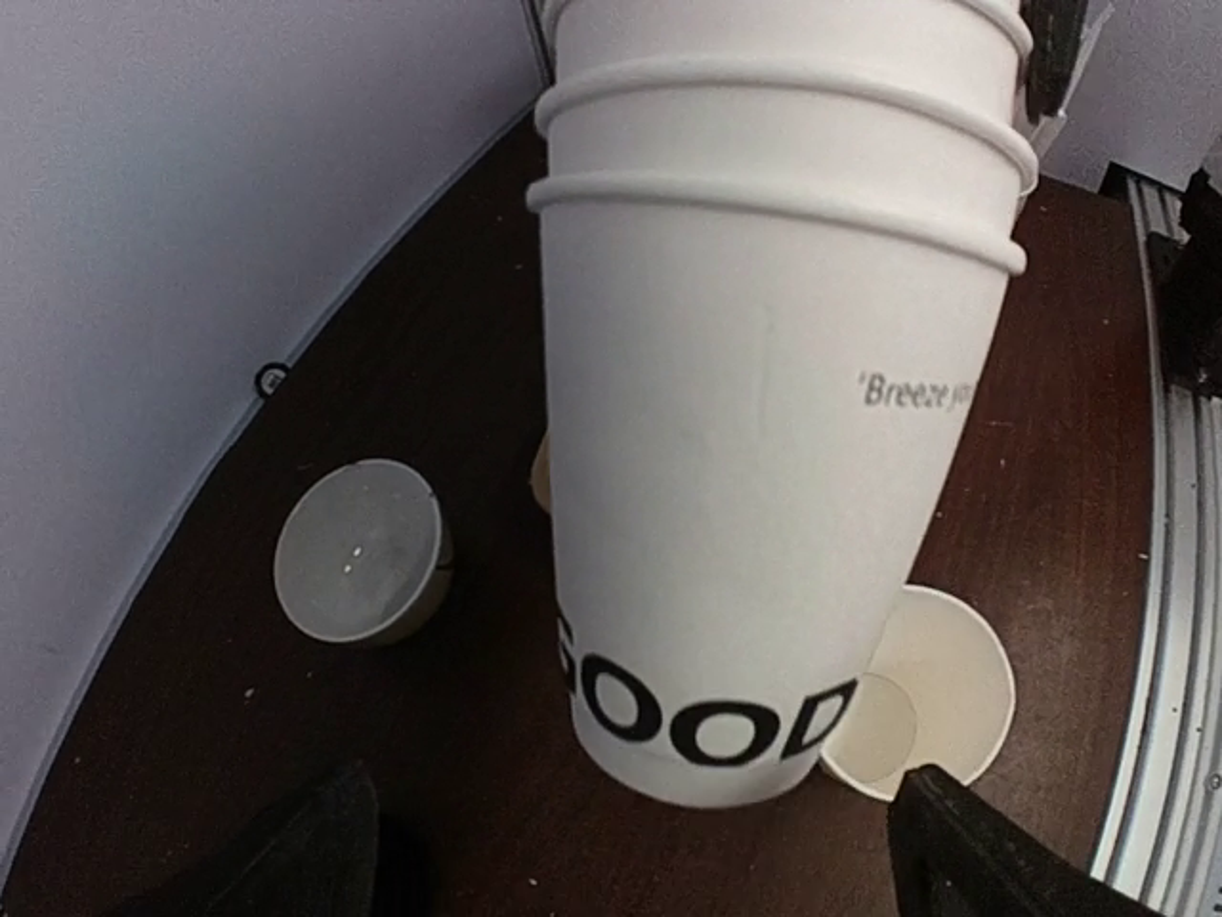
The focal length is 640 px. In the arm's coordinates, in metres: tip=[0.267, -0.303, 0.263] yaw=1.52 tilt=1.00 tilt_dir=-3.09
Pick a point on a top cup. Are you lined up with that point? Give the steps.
Top cup: at (948, 48)
Going straight down, the gripper lands at: (707, 832)
Offset right in the image ≈ 0.051 m
Offset up in the image ≈ 0.074 m
Image right, in the arm's axes = (cos(yaw), sin(yaw)) = (cos(1.52), sin(1.52)) = (0.051, 0.999)
Image up, in the arm's axes = (-sin(yaw), cos(yaw)) = (-0.999, 0.051)
Move = offset right × image right + offset up × image up = 0.051 × (0.051, 0.999) + 0.074 × (-0.999, 0.051) = (-0.071, 0.055) m
New position = tip + move = (0.267, -0.303) + (-0.071, 0.055) = (0.196, -0.248) m
Length of the move = √((-0.071)² + 0.055²) = 0.090 m
Lined up (within 0.02 m)? 0.090 ≥ 0.02, so no
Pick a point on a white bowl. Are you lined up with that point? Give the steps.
White bowl: at (363, 553)
Going straight down, the gripper lands at: (707, 832)
Offset right in the image ≈ -0.216 m
Offset up in the image ≈ 0.164 m
Image right, in the arm's axes = (cos(yaw), sin(yaw)) = (cos(1.52), sin(1.52)) = (0.051, 0.999)
Image up, in the arm's axes = (-sin(yaw), cos(yaw)) = (-0.999, 0.051)
Move = offset right × image right + offset up × image up = -0.216 × (0.051, 0.999) + 0.164 × (-0.999, 0.051) = (-0.175, -0.207) m
New position = tip + move = (0.267, -0.303) + (-0.175, -0.207) = (0.092, -0.510) m
Length of the move = √((-0.175)² + (-0.207)²) = 0.271 m
Lined up (within 0.02 m)? 0.271 ≥ 0.02, so no
